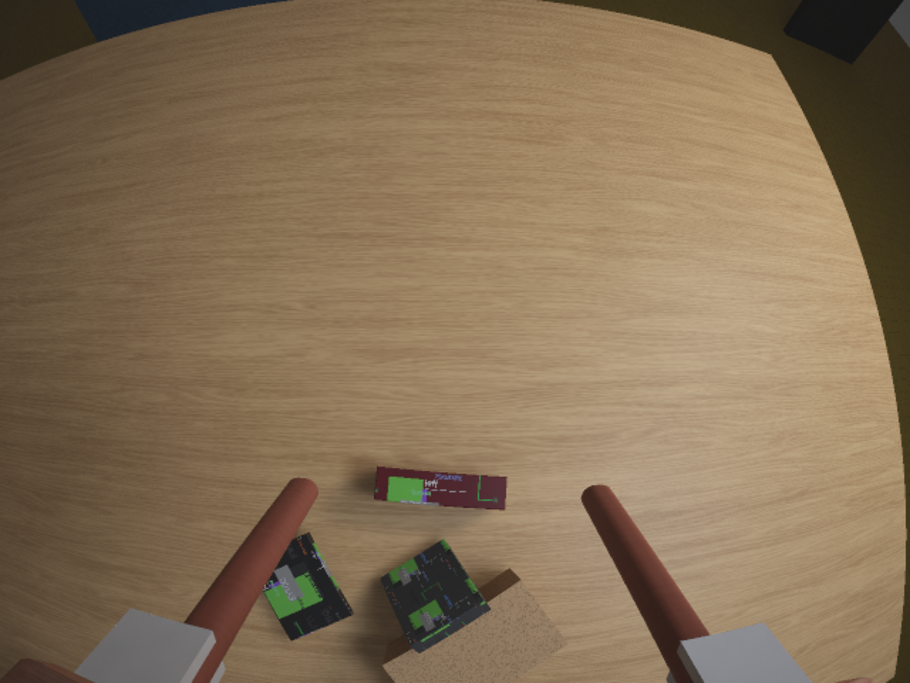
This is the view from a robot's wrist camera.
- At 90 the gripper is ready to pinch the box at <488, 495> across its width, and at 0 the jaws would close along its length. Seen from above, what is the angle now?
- about 3 deg
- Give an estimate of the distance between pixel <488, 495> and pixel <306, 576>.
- about 168 millimeters
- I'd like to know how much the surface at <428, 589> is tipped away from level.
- about 50 deg
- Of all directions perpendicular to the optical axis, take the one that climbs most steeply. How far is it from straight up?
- about 73 deg
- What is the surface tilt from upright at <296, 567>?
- about 90 deg
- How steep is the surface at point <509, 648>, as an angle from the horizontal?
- about 0 deg
